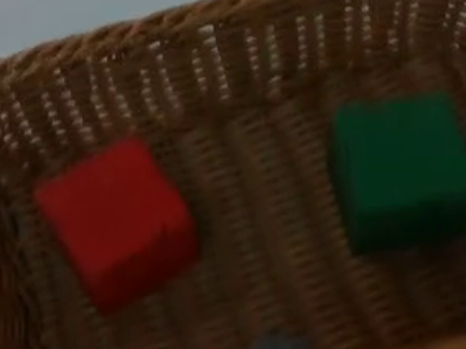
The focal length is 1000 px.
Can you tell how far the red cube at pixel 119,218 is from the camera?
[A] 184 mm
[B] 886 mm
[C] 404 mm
[C]
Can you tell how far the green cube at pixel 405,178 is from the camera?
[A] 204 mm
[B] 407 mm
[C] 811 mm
[B]
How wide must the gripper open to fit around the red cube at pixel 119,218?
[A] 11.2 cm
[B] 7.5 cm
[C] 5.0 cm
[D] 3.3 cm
[C]
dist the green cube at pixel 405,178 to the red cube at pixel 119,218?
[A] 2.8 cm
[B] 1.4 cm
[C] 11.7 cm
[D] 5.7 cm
[C]
